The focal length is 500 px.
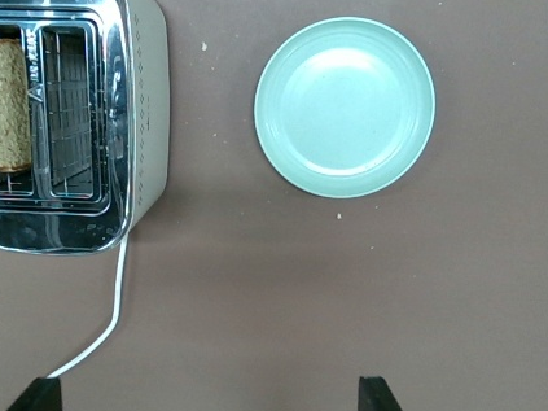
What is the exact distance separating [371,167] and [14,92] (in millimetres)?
381

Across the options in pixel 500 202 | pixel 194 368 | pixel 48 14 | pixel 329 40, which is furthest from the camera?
pixel 194 368

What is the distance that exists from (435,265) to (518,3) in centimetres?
31.2

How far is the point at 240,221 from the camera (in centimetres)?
61.5

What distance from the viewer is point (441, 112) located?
58.7 cm

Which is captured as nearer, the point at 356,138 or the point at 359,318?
the point at 356,138

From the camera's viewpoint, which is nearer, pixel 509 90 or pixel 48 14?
pixel 48 14

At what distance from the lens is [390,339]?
25.98 inches

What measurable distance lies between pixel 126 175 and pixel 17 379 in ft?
1.41

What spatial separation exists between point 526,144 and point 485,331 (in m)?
0.24

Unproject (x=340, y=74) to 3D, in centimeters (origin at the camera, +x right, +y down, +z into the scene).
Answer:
(7.3, -14.7, 56.6)

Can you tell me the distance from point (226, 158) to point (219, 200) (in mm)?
52

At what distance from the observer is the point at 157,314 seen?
25.42 inches

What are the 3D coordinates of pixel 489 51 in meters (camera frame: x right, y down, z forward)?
(0.240, -0.173, 0.571)

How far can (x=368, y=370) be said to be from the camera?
0.67 meters

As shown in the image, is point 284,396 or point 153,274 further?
point 284,396

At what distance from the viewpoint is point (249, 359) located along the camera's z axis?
26.16 inches

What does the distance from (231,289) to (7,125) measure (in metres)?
0.34

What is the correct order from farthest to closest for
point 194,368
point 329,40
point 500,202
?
point 194,368 → point 500,202 → point 329,40

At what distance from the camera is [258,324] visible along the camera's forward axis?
652 millimetres

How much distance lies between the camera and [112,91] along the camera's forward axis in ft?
1.29

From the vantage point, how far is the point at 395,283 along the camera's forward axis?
2.100ft

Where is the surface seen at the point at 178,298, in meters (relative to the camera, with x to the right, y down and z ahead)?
(-0.124, 0.120, 0.641)
